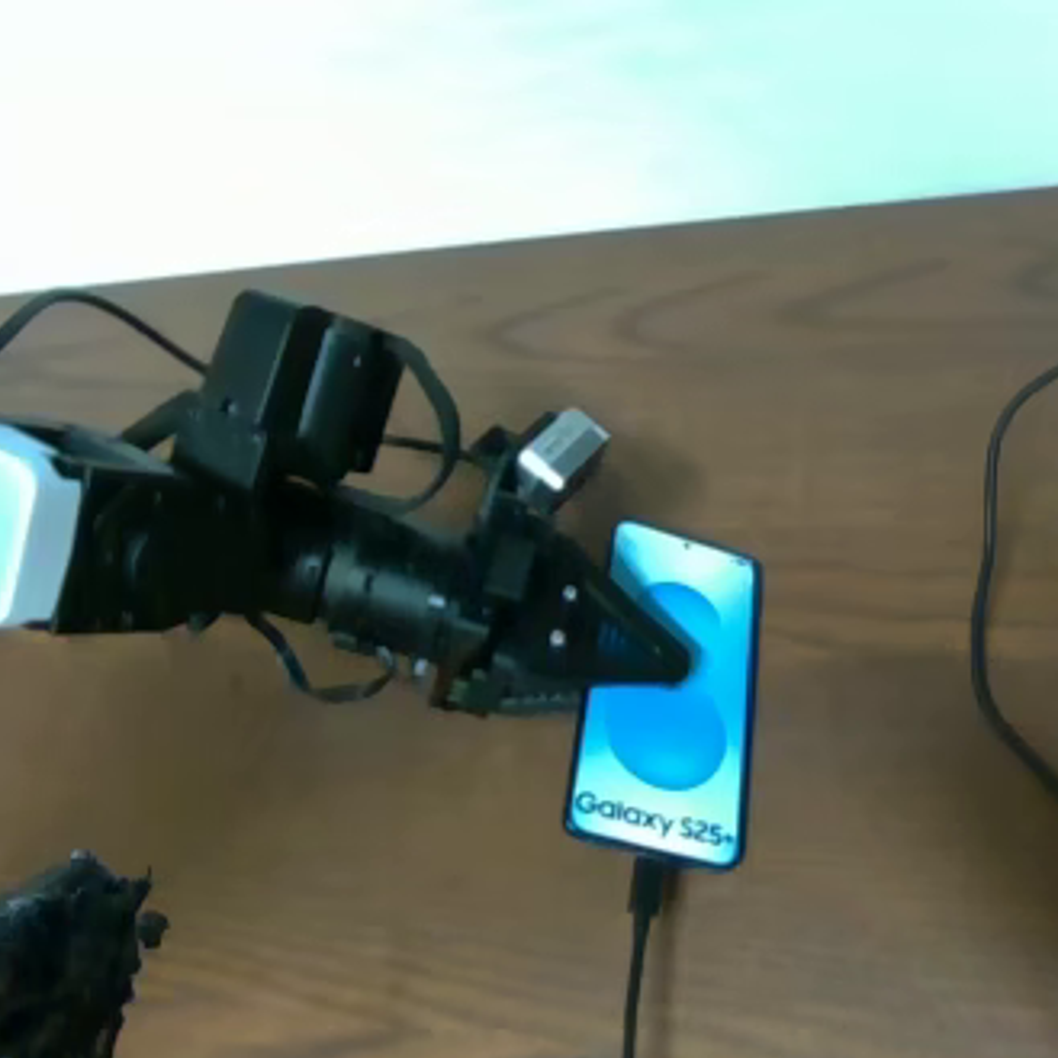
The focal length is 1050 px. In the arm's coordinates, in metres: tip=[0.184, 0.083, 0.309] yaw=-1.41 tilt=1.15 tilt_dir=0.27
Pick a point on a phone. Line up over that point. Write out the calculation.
Phone: pixel (660, 750)
Where the gripper would land: below the image
Gap right in the image: about -0.058 m
Gap up in the image: about 0.198 m
Image right, in the arm's axes = (cos(yaw), sin(yaw)) = (cos(-1.41), sin(-1.41)) = (0.160, -0.987)
Image up, in the arm's axes = (-sin(yaw), cos(yaw)) = (0.987, 0.160)
Move = gap right * image right + gap up * image up = -0.058 * (0.160, -0.987) + 0.198 * (0.987, 0.160) = (0.186, 0.089) m
New position = tip + move = (0.184, 0.083) + (0.186, 0.089) = (0.370, 0.172) m
Length of the move = sqrt(0.186^2 + 0.089^2) = 0.206 m
Already lined up (within 0.02 m)? 0.206 >= 0.02, so no
